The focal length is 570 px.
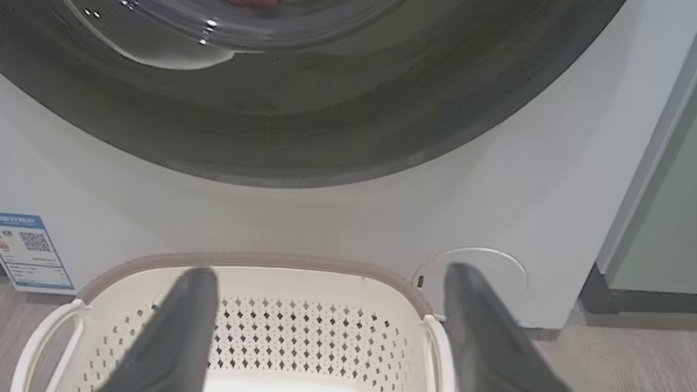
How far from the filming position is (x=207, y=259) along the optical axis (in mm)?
518

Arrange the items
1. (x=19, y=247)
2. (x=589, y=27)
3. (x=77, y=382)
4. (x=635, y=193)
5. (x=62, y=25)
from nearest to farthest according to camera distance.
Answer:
(x=589, y=27), (x=62, y=25), (x=77, y=382), (x=635, y=193), (x=19, y=247)

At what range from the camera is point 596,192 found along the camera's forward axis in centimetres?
49.6

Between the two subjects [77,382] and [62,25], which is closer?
[62,25]

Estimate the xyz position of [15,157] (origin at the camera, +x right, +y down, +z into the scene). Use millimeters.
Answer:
(-302, -35, 519)

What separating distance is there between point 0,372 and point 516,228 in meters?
0.561

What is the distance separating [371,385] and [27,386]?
31.3 cm

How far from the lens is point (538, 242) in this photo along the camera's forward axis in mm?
537

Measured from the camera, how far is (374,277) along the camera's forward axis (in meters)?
0.505

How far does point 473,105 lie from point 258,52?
0.516ft

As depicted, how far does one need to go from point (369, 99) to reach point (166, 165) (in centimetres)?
17.3

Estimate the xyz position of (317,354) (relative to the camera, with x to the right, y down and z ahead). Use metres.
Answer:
(-0.032, 0.161, 0.573)

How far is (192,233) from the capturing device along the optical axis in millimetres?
561

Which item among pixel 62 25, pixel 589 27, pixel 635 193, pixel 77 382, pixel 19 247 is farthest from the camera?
pixel 19 247

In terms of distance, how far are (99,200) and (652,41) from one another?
48.3 cm

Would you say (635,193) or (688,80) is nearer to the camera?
(688,80)

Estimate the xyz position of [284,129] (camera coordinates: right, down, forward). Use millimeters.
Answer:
(-48, -49, 435)

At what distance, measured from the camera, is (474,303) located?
0.090 meters

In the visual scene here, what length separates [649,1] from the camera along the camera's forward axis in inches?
15.52

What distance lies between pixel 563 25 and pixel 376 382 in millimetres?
371

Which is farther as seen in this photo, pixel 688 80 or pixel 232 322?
pixel 232 322

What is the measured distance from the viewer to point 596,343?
64.7 centimetres

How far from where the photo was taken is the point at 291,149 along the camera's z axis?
0.440 m
